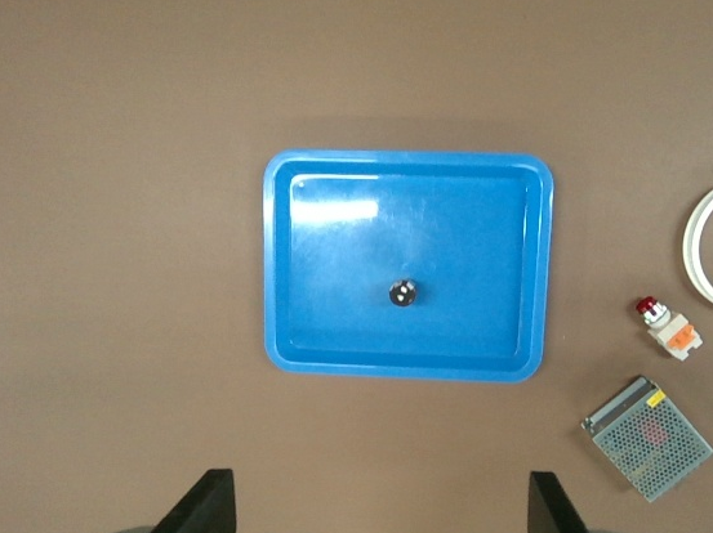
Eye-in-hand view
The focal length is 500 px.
I need the width of the blue tray at <361, 222>. Give it in cm. 33.3 cm
distance from camera to the blue tray at <361, 222>, in cm? 60.8 cm
